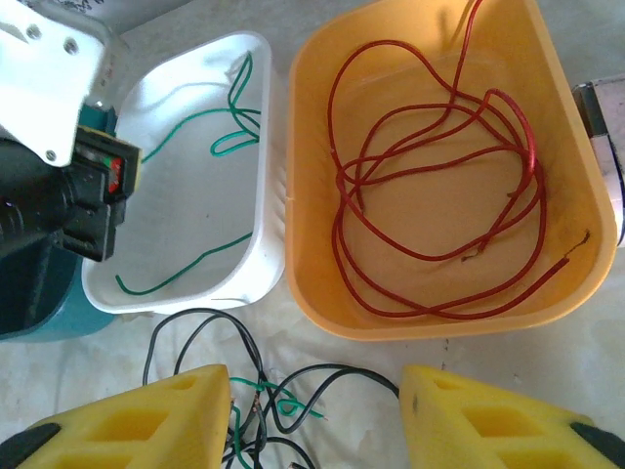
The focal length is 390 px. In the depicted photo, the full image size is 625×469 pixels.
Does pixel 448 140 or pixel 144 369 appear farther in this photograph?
pixel 144 369

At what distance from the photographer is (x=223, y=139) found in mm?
381

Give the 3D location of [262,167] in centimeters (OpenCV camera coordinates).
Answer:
(-3.4, -4.8, 26.1)

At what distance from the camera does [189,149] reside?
15.60 inches

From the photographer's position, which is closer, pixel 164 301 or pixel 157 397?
pixel 157 397

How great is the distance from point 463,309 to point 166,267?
25.3 centimetres

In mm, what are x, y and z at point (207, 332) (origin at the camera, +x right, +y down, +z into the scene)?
(-85, 76, 310)

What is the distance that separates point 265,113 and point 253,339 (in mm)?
169

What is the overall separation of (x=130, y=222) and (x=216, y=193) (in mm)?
79

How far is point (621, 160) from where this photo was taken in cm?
18.4

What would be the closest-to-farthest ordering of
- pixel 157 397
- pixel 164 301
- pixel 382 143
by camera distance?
pixel 157 397
pixel 164 301
pixel 382 143

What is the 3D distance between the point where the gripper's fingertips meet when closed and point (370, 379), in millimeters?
167

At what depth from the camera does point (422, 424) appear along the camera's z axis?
0.255 ft

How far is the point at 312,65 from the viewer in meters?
0.299

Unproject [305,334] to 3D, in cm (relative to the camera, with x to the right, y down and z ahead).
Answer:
(-0.5, 6.9, 27.6)

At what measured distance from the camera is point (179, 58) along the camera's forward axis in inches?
14.11

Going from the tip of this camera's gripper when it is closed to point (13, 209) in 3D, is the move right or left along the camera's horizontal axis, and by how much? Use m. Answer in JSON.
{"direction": "left", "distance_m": 0.140}

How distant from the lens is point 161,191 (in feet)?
1.207

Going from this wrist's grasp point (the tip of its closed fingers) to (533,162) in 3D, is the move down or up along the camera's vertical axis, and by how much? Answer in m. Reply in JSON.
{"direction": "up", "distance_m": 0.076}

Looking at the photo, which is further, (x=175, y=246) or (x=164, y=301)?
(x=175, y=246)

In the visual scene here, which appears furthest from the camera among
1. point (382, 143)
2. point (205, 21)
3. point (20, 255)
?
point (205, 21)

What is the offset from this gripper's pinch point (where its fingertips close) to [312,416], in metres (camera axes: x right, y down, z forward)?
(-0.001, 0.082, 0.159)

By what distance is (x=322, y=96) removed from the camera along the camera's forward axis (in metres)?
0.311

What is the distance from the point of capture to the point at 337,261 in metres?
0.273

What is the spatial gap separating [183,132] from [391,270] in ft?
0.882

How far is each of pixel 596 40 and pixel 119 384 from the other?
45.7cm

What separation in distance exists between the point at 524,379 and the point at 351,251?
0.437 feet
